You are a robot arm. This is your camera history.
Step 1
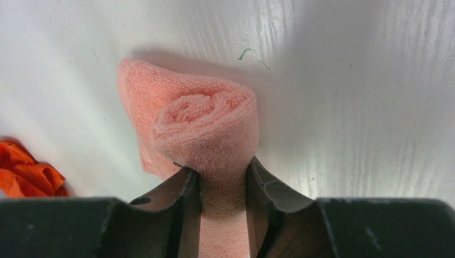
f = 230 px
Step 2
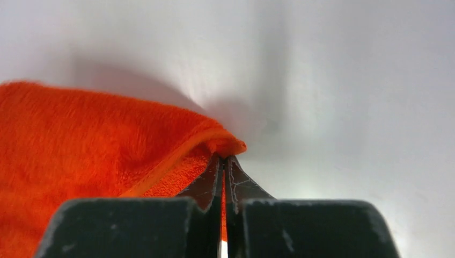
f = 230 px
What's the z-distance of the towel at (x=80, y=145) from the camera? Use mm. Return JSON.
{"estimate_mm": 151}

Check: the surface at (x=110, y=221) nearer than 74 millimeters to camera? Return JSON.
{"estimate": true}

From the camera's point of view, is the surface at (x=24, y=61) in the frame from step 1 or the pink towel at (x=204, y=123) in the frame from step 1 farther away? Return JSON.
{"estimate": "surface at (x=24, y=61) in the frame from step 1"}

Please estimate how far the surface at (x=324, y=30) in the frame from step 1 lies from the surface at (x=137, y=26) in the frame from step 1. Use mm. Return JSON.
{"estimate_mm": 109}

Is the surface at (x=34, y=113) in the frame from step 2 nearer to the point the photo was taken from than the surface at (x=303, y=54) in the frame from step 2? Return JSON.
{"estimate": false}

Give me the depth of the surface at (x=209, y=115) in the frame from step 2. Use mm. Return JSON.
{"estimate_mm": 147}

